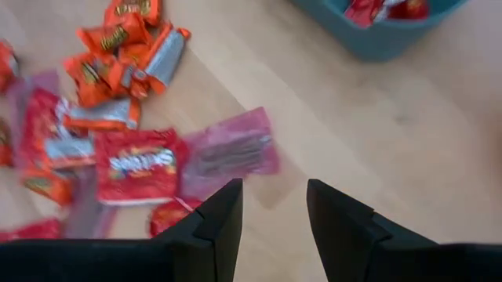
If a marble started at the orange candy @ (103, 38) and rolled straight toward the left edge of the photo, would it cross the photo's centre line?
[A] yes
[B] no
[B]
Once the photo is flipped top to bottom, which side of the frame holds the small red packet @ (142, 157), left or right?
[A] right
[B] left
[B]
